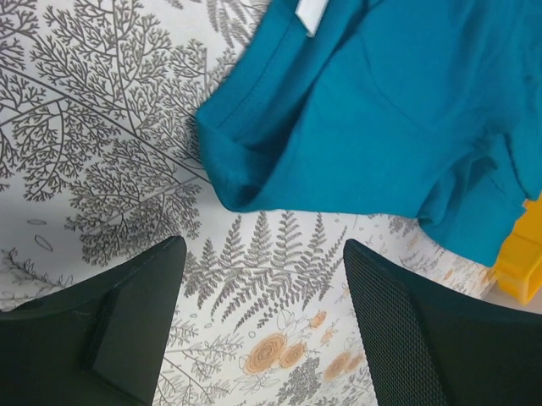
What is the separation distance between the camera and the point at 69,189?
0.124m

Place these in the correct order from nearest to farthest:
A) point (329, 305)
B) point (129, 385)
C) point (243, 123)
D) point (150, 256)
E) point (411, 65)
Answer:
point (129, 385) → point (150, 256) → point (243, 123) → point (411, 65) → point (329, 305)

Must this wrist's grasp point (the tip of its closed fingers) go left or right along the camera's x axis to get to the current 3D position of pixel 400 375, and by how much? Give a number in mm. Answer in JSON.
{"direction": "right", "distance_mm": 37}

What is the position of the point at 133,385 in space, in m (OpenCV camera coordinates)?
(-0.038, 0.052, 0.095)

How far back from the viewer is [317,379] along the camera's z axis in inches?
13.84

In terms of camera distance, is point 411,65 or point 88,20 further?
point 411,65

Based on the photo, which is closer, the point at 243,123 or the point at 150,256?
the point at 150,256

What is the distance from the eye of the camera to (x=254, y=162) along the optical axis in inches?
6.08

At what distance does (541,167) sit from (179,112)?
566 millimetres

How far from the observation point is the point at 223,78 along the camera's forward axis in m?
0.141

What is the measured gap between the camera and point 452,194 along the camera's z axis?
1.013 feet

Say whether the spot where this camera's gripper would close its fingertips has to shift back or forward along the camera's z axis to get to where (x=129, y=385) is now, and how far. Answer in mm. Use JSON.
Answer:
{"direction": "back", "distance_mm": 57}

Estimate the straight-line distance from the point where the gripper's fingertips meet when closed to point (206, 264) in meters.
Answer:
0.048

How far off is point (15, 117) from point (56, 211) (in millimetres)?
36

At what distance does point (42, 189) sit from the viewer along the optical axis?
0.119m

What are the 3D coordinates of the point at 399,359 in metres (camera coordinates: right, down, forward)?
(0.036, 0.041, 0.088)

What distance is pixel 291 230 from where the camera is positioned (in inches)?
8.46

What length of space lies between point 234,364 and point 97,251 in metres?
0.148

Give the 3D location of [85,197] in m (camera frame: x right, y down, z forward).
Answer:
(-0.070, -0.003, 0.129)

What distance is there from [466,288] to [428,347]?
60.9 centimetres

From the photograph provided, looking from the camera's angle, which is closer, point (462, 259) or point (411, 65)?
point (411, 65)

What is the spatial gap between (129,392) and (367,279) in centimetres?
8.2

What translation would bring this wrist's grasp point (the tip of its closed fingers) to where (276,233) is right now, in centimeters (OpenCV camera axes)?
(0.9, -0.1, 5.8)

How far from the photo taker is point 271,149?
0.525 feet

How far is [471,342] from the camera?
0.187ft

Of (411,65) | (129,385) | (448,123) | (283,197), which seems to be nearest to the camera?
(129,385)

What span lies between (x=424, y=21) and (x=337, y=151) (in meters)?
0.091
